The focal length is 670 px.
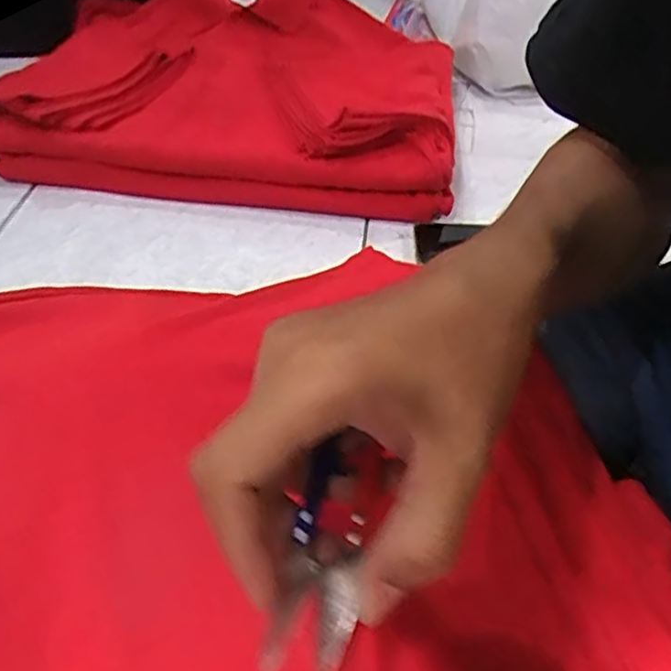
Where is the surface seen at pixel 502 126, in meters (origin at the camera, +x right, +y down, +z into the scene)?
(0.246, -0.308, 0.993)

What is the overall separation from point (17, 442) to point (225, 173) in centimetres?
53.9

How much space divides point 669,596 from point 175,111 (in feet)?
2.54

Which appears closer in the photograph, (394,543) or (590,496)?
(394,543)

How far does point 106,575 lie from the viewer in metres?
0.29

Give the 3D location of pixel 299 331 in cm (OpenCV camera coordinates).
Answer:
(-1.2, -0.1, 22.2)

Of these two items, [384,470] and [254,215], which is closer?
[384,470]

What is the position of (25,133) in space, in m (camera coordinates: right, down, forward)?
(-0.323, -0.211, 0.696)

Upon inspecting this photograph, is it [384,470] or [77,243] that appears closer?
[384,470]

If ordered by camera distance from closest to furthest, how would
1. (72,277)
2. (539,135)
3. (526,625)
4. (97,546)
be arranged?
(526,625) < (97,546) < (72,277) < (539,135)

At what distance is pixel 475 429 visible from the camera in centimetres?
21.1

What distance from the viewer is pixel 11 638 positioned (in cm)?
29.6

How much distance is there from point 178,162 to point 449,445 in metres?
0.68

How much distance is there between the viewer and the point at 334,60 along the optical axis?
3.015 ft

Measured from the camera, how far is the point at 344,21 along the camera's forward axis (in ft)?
3.06

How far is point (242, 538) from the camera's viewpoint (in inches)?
7.83

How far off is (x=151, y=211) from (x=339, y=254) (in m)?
0.22

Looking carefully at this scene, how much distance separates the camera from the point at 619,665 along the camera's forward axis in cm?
26.1

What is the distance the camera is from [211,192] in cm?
78.2

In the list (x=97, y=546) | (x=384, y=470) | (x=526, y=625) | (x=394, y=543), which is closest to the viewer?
(x=394, y=543)

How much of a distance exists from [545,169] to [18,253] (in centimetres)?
54.7

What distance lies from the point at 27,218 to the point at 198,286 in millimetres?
253

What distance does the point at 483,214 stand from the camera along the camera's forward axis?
2.592 ft
